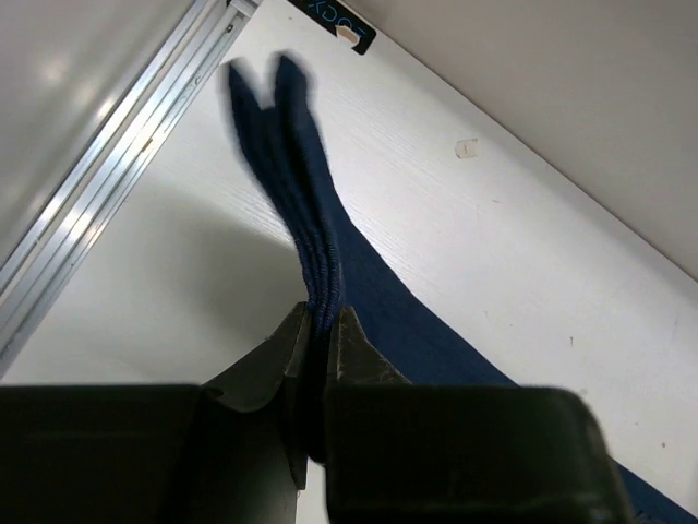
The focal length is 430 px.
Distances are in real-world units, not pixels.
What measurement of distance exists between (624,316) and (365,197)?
37.5 centimetres

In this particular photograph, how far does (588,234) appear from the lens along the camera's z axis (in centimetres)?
53.3

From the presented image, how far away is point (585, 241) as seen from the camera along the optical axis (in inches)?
20.92

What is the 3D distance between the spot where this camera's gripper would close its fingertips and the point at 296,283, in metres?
0.287

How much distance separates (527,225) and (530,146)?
0.307 feet

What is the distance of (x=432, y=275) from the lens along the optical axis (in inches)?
18.66

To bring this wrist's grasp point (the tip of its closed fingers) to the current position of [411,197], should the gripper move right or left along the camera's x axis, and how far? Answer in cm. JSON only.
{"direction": "right", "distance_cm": 8.3}

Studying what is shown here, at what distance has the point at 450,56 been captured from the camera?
445mm

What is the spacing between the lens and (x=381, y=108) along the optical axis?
1.522ft

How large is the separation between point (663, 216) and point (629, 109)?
0.179 m

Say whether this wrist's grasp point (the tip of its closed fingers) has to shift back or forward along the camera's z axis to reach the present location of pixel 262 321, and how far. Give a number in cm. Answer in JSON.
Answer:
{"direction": "forward", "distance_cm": 27.5}

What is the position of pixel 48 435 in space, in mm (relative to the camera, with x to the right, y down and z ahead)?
(-22, 13, 32)

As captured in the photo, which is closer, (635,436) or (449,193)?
(449,193)

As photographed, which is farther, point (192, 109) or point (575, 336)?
point (575, 336)

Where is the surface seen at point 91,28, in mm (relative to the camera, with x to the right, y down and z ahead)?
(-229, -217, 388)

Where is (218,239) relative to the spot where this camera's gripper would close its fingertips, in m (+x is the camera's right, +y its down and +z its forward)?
(-0.113, -0.042, 0.266)

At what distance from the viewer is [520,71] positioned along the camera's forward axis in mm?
412

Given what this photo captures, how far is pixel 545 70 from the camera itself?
0.395m

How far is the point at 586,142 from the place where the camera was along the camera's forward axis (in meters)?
0.453

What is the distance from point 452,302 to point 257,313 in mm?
214

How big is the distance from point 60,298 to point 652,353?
0.688 metres

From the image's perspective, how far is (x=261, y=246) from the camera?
42.6 cm

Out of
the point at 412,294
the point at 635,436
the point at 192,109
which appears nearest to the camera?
the point at 192,109

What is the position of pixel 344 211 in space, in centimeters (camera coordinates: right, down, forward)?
(0.4, -5.7, 44.6)

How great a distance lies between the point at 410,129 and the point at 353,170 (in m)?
0.083

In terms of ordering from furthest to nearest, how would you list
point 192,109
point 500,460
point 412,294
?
point 412,294 → point 192,109 → point 500,460
